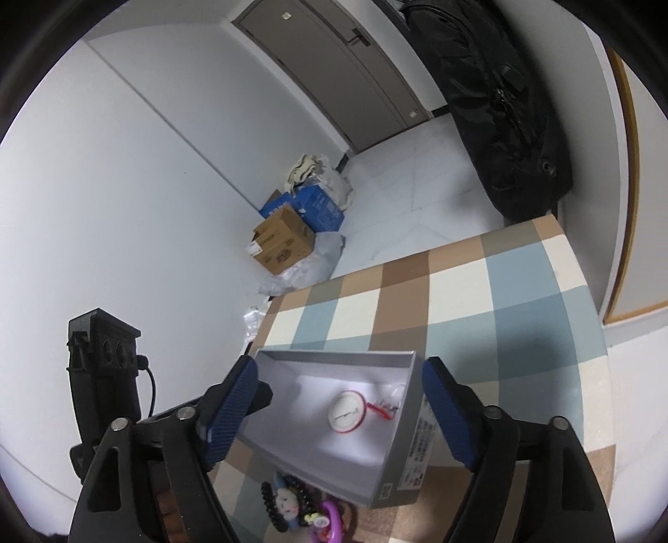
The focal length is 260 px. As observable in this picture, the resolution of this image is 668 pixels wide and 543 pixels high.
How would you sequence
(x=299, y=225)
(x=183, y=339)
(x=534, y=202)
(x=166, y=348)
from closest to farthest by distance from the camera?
1. (x=534, y=202)
2. (x=166, y=348)
3. (x=183, y=339)
4. (x=299, y=225)

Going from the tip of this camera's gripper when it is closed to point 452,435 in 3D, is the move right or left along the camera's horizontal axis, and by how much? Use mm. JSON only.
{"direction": "right", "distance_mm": 36}

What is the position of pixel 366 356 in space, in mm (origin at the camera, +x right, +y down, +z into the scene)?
(17, 46, 174)

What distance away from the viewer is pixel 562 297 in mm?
149

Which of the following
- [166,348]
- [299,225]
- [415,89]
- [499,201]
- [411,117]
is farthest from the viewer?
[411,117]

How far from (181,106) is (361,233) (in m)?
1.33

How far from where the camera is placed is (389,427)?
0.18 meters

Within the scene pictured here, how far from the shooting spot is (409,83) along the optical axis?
1.63m

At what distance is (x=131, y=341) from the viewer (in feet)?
0.61

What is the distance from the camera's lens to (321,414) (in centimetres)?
23.5

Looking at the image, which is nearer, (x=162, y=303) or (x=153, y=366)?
(x=153, y=366)

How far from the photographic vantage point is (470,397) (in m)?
0.08

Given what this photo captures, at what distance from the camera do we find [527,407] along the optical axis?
0.13m

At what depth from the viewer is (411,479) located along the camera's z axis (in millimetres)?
127

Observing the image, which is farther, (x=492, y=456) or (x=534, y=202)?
(x=534, y=202)

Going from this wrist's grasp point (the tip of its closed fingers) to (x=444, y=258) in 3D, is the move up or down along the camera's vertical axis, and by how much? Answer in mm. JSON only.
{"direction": "up", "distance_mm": 72}

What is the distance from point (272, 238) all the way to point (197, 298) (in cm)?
44.2

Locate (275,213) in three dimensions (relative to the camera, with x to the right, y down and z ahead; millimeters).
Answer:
(-327, -382, 1206)

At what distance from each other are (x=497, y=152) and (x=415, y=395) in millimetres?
357

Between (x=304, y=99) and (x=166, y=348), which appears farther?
(x=304, y=99)

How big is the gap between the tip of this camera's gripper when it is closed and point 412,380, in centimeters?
4.4

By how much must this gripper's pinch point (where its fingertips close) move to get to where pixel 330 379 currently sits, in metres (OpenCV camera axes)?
(-0.012, 0.055, 0.127)

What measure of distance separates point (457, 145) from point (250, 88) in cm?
158.6

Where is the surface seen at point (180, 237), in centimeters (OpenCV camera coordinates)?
(-72.7, -23.9, 98.0)

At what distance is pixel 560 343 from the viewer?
133 mm

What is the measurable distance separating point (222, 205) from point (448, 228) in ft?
3.57

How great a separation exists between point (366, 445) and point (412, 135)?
7.377 feet
